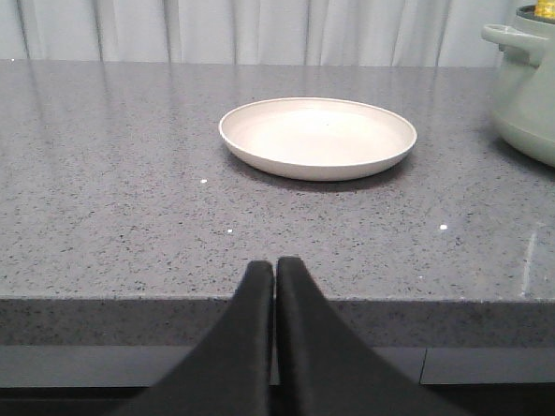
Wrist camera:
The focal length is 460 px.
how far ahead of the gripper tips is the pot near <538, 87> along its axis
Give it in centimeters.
30.7

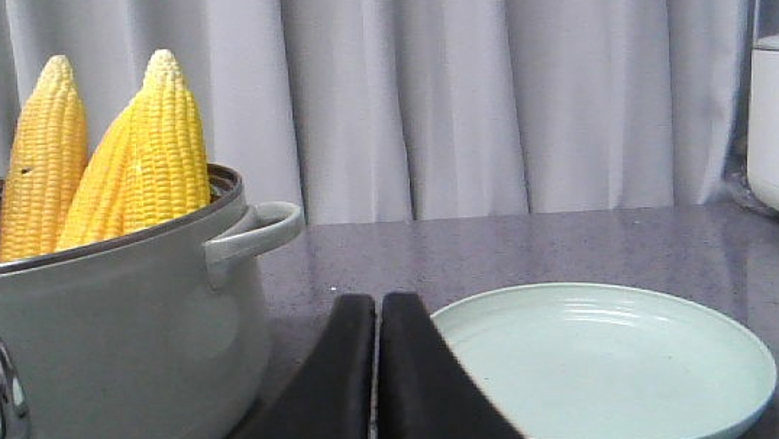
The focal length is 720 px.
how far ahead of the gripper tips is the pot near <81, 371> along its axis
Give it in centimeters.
15.2

